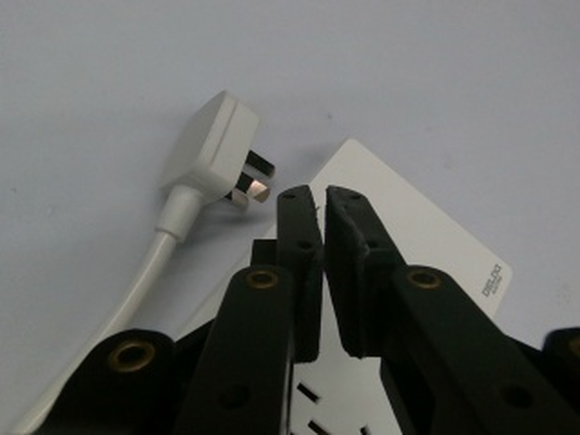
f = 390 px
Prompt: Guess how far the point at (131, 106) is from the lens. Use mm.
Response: 164 mm

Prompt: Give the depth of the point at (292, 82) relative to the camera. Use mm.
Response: 188 mm

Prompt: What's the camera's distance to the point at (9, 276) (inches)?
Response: 5.2 in

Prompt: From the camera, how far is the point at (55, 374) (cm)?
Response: 12.6 cm

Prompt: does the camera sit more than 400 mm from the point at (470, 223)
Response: nope

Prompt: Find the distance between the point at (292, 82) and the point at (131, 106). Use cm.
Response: 7.4 cm

